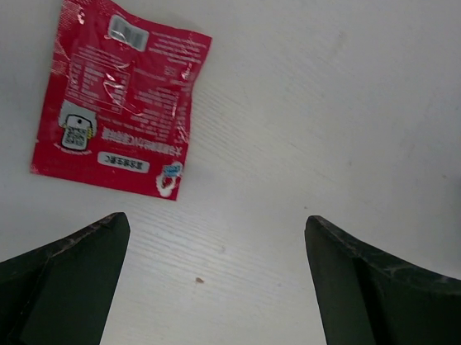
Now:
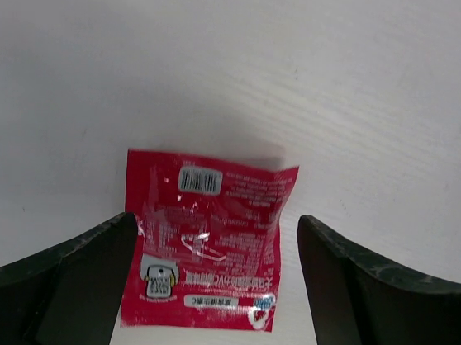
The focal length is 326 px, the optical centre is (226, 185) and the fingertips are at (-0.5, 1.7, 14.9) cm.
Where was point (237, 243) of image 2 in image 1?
[154, 99]
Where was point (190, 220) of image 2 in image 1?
[115, 67]
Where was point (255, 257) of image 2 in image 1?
[169, 115]
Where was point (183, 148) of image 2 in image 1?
out of view
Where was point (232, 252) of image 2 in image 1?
[149, 109]
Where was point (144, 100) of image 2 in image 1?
out of view
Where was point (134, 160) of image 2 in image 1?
out of view
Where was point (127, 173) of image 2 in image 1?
[63, 5]
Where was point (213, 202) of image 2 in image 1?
[137, 56]
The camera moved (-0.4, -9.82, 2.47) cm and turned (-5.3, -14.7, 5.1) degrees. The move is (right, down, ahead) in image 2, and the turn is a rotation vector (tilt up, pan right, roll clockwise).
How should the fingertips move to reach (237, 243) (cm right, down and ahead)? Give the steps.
In image 1: (154, 99)
Lens distortion: small
Corrected for the turn = (154, 99) rotated by (5.3, 14.7, -5.1) degrees = (229, 72)
Parallax in y = 72 - 243 = -171 px
Pixels from centre = 72 - 185 = -113 px
Depth = (focal length × move down - pixels from centre × move ahead) / parallax = (326 × (-9.82) - (-113) × 2.47) / (-171) = (-3201.32 - (-279.11)) / (-171) = -2922.21 / (-171) = 17.1 cm
Right of the camera = (x - centre x) × depth / focal length = (237 - 226) × 17.1 / 326 = 0.6 cm
Down from the camera = (y - centre y) × depth / focal length = (243 - 185) × 17.1 / 326 = 3.0 cm
From the fingertips = (right, down, depth) - fingertips = (0.6, 3.0, 17.1) - (-0.5, 1.7, 14.9) = (1.1, 1.3, 2.2) cm
If I closed now, would that point be between the fingertips? no
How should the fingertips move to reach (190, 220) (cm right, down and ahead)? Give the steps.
In image 1: (115, 67)
Lens distortion: small
Corrected for the turn = (115, 67) rotated by (5.3, 14.7, -5.1) degrees = (189, 46)
Parallax in y = 46 - 220 = -174 px
Pixels from centre = 46 - 185 = -139 px
Depth = (focal length × move down - pixels from centre × move ahead) / parallax = (326 × (-9.82) - (-139) × 2.47) / (-174) = (-3201.32 - (-343.33)) / (-174) = -2857.99 / (-174) = 16.4 cm
Right of the camera = (x - centre x) × depth / focal length = (190 - 226) × 16.4 / 326 = -1.8 cm
Down from the camera = (y - centre y) × depth / focal length = (220 - 185) × 16.4 / 326 = 1.8 cm
From the fingertips = (right, down, depth) - fingertips = (-1.8, 1.8, 16.4) - (-0.5, 1.7, 14.9) = (-1.3, 0.1, 1.5) cm
If I closed now, would that point be between the fingertips? maybe
